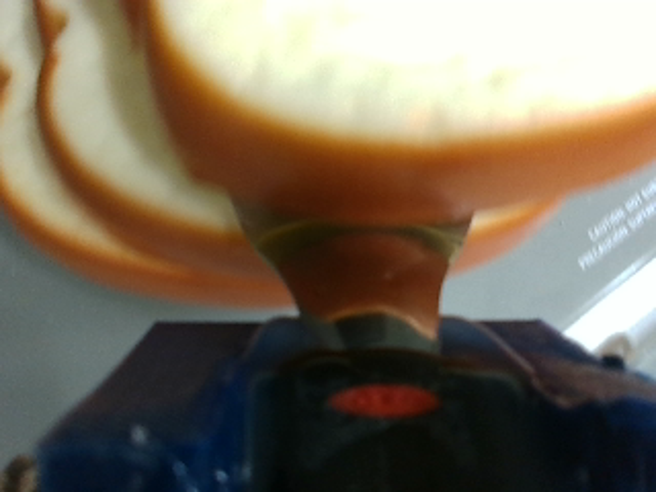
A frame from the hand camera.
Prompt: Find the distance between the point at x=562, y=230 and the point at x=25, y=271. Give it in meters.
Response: 0.135 meters.

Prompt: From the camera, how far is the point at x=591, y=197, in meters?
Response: 0.175 meters.

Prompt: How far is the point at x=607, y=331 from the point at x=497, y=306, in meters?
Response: 0.032 meters.

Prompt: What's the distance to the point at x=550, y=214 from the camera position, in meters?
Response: 0.171 meters.

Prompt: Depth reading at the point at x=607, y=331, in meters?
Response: 0.168 meters.

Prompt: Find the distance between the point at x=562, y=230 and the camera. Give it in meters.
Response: 0.171 meters.

